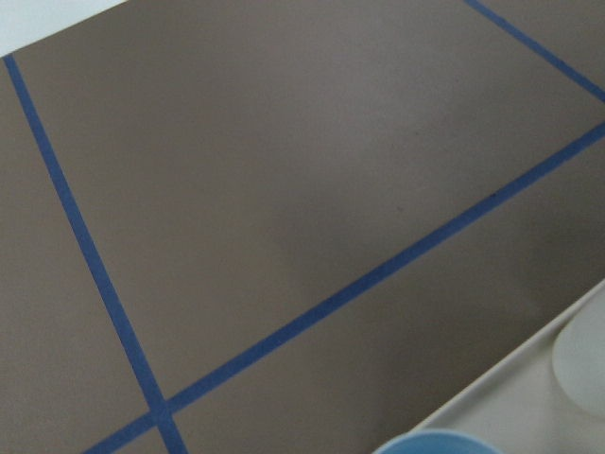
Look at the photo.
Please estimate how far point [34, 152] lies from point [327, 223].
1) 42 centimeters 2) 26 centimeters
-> 2
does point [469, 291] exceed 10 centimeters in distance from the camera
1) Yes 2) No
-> 1
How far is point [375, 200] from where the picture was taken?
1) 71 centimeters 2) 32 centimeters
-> 2
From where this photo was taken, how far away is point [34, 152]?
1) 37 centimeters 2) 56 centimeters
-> 1
